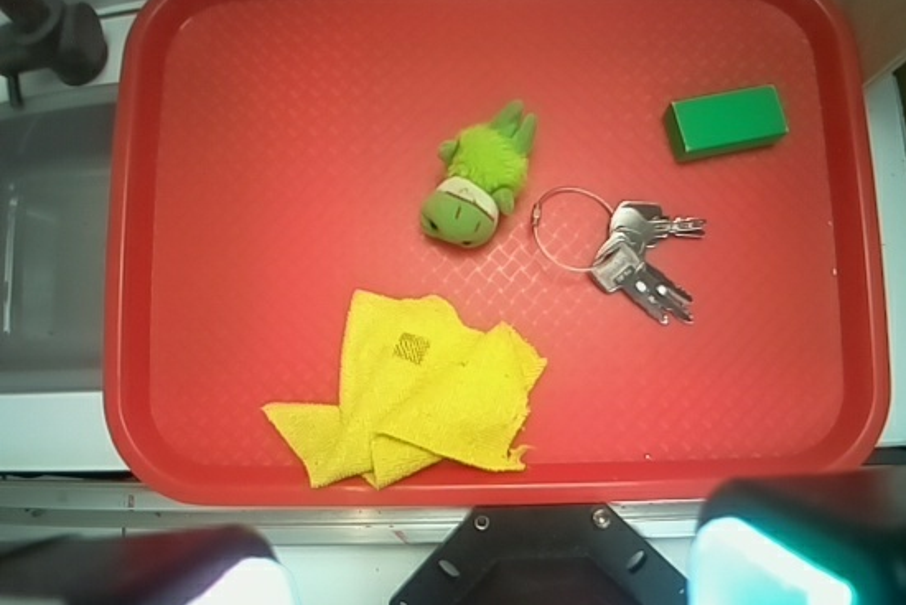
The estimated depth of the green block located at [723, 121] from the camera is 28.5 cm.
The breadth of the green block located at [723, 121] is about 3.2 cm.
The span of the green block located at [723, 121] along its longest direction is 6.5 cm.
